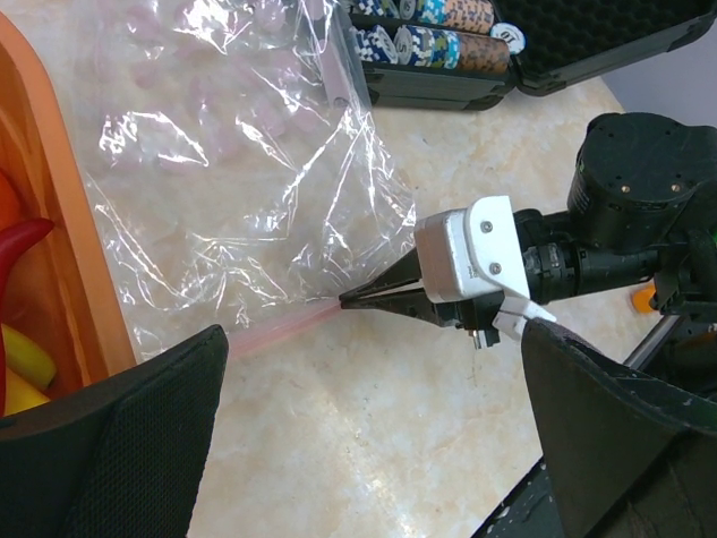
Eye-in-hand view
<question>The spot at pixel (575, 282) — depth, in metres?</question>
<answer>0.296 metres.</answer>
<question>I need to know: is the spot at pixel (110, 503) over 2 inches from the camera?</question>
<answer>Yes.</answer>
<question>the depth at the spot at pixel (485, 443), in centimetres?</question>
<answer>39.8 centimetres.</answer>
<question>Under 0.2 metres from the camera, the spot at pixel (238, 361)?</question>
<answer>No.</answer>
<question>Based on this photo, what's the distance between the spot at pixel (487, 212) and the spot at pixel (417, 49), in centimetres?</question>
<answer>27.6 centimetres.</answer>
